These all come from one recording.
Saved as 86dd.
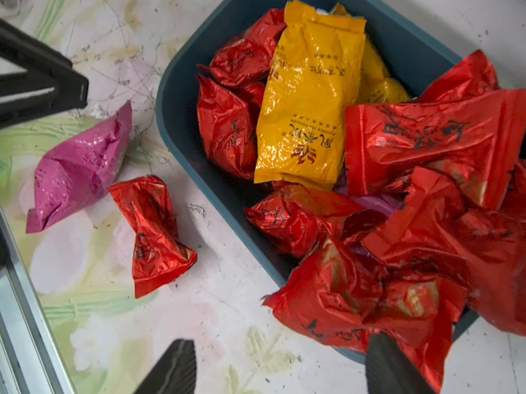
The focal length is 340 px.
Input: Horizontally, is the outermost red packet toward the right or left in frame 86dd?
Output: Left
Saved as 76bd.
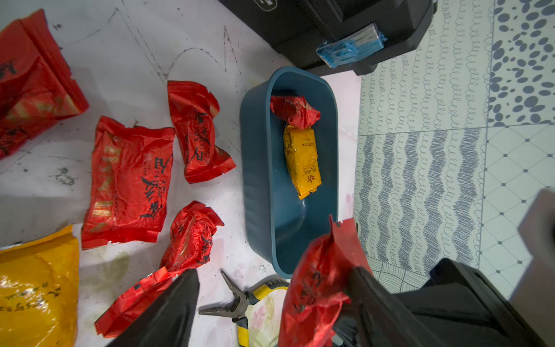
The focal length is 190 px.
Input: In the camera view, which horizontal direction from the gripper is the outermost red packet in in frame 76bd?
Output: Left
